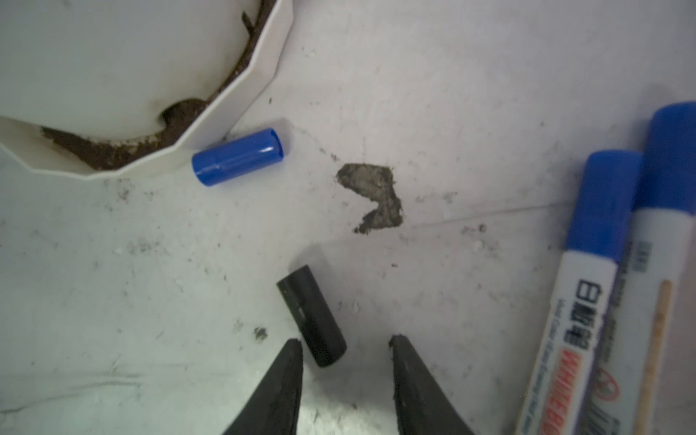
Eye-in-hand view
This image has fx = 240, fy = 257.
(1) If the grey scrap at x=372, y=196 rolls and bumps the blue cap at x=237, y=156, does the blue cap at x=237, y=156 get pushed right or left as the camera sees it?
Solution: Left.
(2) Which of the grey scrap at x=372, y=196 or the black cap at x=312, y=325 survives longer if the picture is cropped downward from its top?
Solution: The black cap.
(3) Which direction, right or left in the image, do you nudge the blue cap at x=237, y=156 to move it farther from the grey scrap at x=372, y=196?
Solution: Left.
